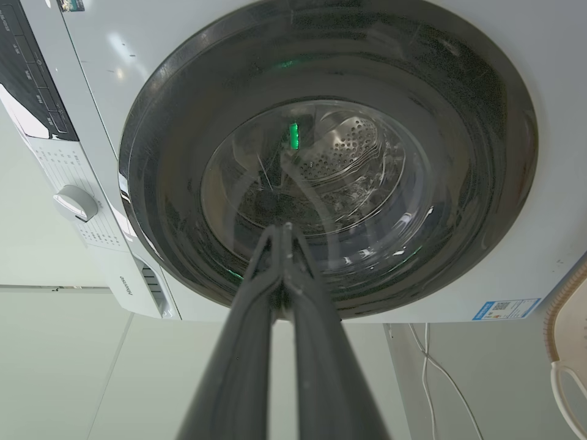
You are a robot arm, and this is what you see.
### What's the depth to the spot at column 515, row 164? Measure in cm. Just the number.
35.1

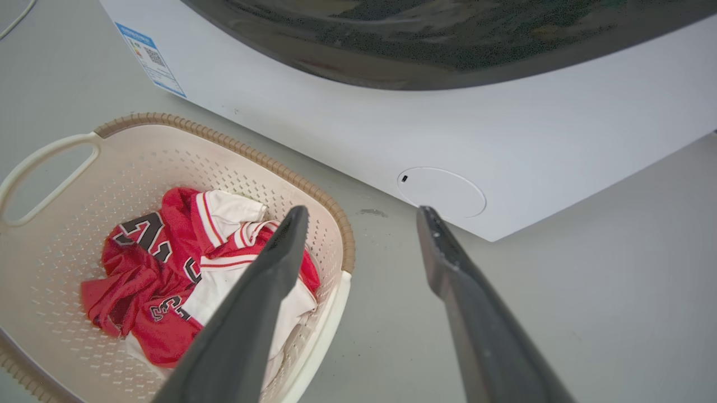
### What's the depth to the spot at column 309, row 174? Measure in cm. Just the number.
47.1

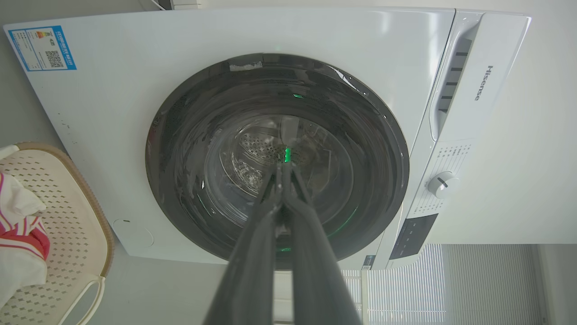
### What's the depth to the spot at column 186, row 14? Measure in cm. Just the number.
33.1

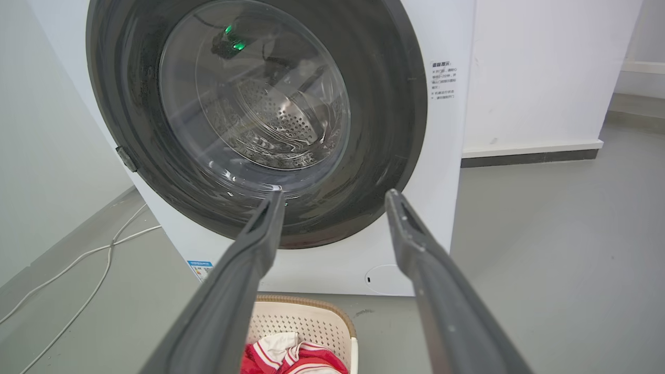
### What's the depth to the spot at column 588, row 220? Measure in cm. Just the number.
72.3

